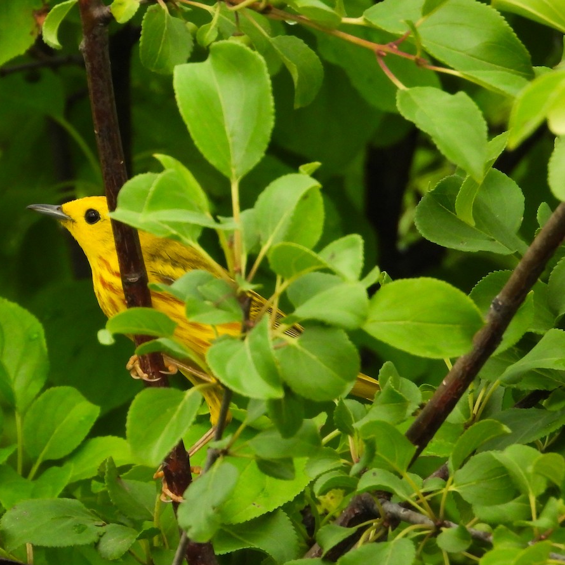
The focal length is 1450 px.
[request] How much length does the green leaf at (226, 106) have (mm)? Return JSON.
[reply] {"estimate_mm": 35}
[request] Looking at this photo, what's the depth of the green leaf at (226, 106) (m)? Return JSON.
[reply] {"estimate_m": 0.373}
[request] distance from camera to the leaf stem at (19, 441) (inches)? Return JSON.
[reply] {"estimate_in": 20.2}
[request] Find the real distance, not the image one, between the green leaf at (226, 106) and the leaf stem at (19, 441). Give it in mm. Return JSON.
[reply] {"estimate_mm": 187}
